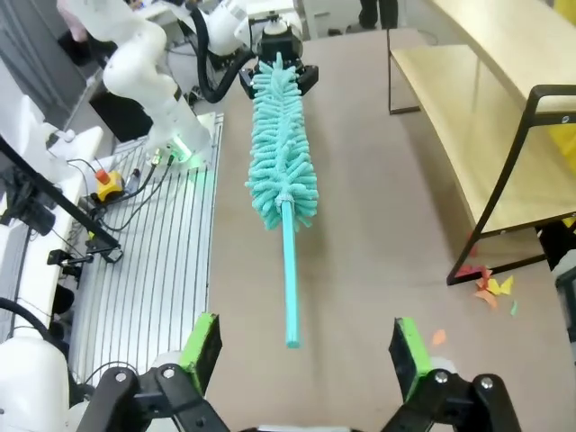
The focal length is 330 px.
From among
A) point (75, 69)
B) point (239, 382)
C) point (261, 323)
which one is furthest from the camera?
point (75, 69)

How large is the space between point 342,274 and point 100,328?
0.641m

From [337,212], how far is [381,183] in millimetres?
103

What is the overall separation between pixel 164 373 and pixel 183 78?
262.6 centimetres

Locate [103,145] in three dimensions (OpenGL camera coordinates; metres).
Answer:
(-1.592, 0.683, -2.459)

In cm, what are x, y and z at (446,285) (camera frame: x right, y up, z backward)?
(24.9, -9.6, -45.9)

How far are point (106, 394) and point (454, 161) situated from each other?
0.427m

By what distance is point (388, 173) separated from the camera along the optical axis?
23.21 inches

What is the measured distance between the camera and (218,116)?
101.5cm

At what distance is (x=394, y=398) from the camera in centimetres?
39.6

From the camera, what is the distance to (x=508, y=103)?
409mm

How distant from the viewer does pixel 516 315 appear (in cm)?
40.4

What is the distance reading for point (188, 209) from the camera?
841mm

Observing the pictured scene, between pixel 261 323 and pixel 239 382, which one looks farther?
pixel 261 323

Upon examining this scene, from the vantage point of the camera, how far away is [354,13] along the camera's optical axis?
265.1 cm

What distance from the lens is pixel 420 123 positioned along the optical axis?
2.077ft

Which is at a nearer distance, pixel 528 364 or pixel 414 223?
pixel 528 364

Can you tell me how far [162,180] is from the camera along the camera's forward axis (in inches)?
35.33

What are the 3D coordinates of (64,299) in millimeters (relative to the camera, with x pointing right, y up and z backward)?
(-630, -213, -751)

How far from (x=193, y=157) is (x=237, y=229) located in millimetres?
419

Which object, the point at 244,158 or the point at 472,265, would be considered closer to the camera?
the point at 472,265

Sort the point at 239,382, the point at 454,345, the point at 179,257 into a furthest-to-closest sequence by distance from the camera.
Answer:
the point at 179,257 > the point at 239,382 > the point at 454,345

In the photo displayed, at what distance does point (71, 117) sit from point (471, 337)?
163.70 inches
